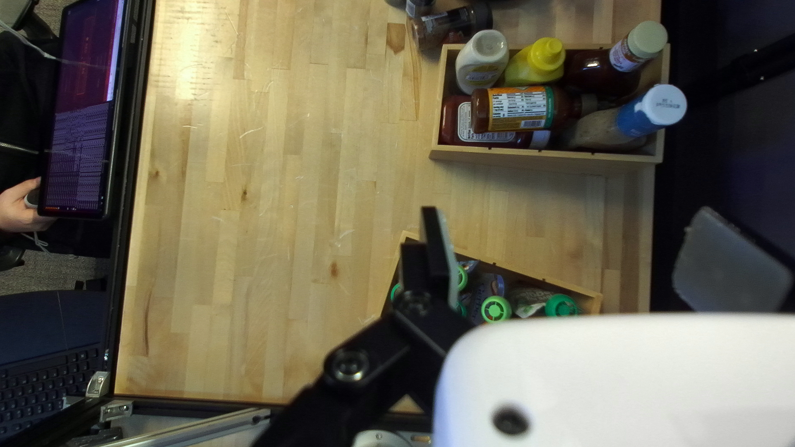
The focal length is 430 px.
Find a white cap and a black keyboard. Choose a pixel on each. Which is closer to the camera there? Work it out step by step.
White cap: at (663, 103), depth ≈ 42.7 cm
Black keyboard: at (48, 378), depth ≈ 80.2 cm
Depths: 42.7 < 80.2
Closer to the camera: white cap
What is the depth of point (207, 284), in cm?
63.6
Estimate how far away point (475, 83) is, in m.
0.555
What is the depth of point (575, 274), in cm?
63.2
